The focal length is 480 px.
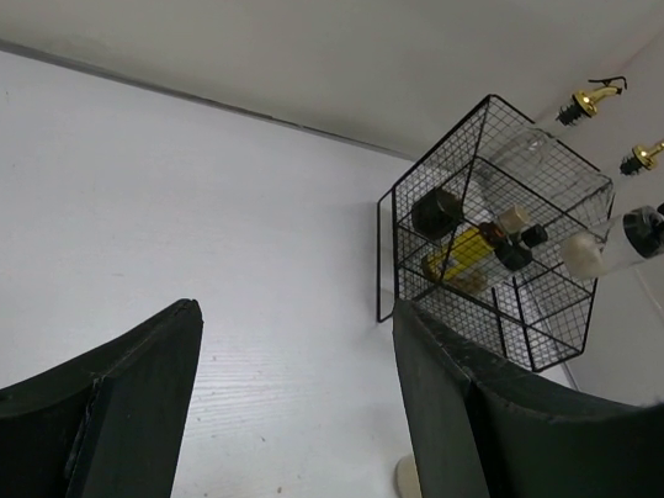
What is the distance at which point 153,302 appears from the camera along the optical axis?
45.9 centimetres

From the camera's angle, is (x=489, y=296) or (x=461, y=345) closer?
(x=461, y=345)

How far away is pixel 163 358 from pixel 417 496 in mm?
469

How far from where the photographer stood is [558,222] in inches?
26.50

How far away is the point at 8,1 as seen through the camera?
1.623 ft

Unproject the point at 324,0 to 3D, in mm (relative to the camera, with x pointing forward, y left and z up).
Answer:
(602, 10, 309)

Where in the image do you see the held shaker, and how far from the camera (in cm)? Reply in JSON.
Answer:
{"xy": [610, 247], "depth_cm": 53.7}

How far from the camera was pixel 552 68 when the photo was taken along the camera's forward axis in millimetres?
844

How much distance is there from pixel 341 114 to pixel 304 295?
0.35 metres

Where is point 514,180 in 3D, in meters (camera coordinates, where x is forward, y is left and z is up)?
(0.632, -0.236, 0.088)

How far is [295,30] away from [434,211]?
1.002ft

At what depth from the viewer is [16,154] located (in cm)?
45.9

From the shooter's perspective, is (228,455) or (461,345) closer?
(461,345)

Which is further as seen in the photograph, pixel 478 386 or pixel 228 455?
pixel 228 455

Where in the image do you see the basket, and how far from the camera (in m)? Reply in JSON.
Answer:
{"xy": [389, 255], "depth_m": 0.702}

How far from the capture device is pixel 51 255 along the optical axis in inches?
16.81

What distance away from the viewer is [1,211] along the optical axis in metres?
0.42

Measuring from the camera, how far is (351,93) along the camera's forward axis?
754 millimetres

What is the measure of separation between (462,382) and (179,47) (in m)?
0.62
